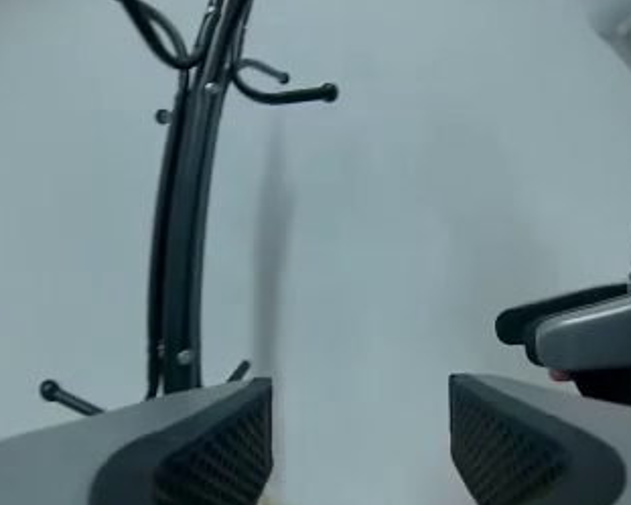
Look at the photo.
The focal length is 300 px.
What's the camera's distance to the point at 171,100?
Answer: ~27.1in
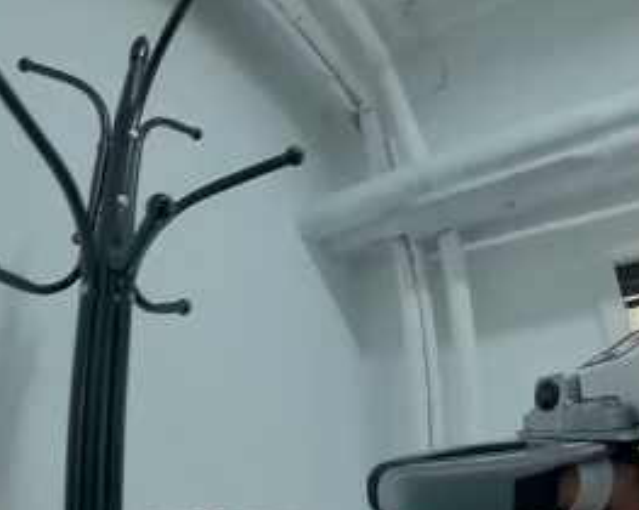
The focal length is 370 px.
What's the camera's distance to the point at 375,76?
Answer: ~65.6in
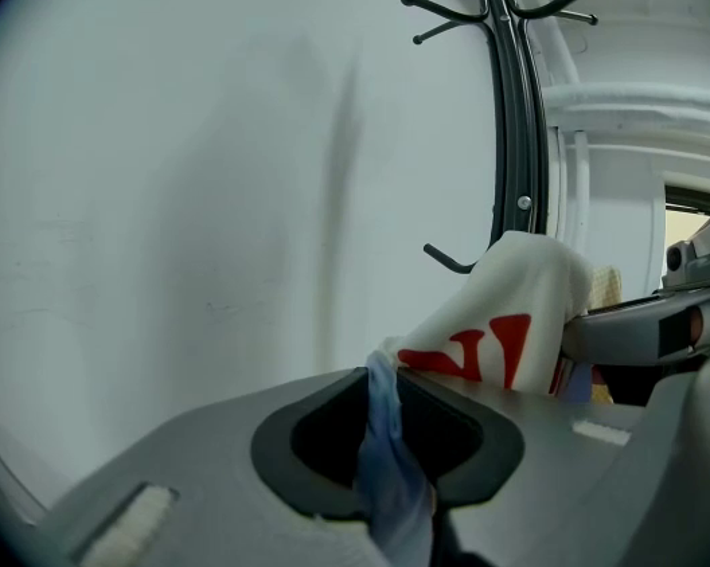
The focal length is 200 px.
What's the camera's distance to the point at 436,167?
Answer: ~24.0in
